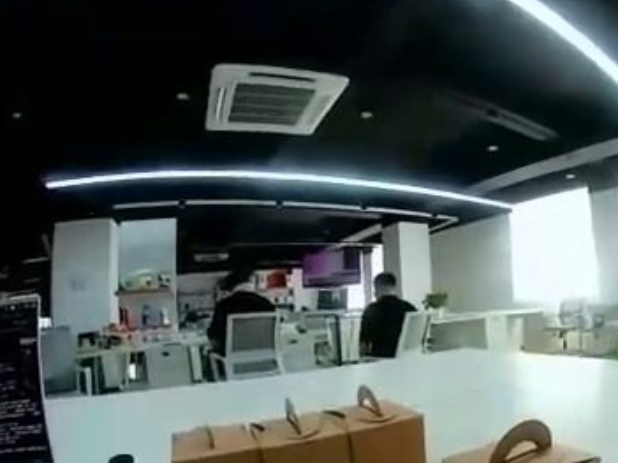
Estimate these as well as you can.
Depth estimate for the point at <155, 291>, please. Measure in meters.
3.860 m
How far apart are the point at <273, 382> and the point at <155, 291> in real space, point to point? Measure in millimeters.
3242 mm
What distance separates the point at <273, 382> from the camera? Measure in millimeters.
1051 mm
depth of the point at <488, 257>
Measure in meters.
5.334 m
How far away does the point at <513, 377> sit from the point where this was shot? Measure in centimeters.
78.6 cm
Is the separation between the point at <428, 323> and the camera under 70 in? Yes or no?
No
